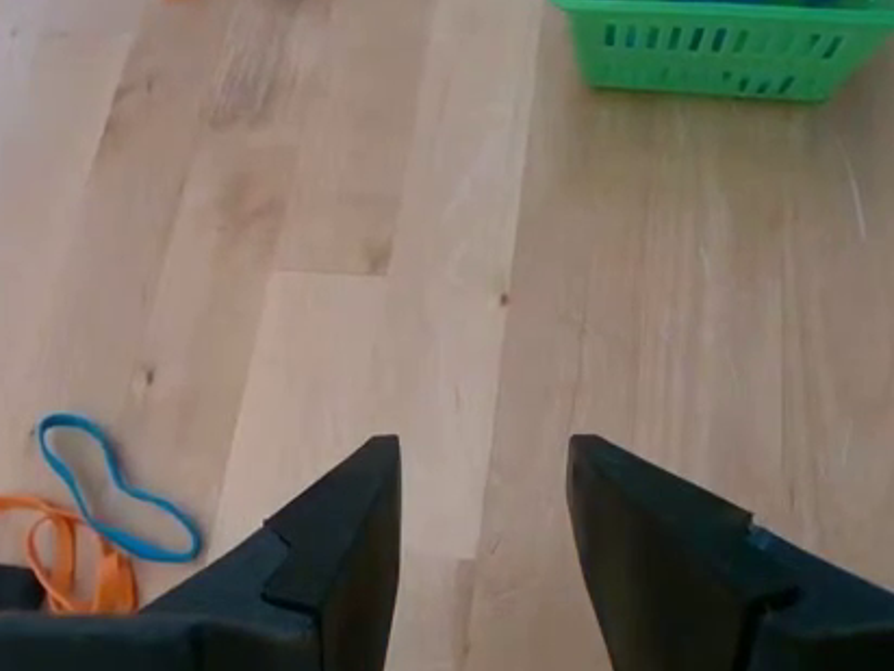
1. What's the offset between my fingertips and the green basket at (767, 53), per axis of my own frame?
0.103 m to the right, 0.071 m up and 0.155 m forward.
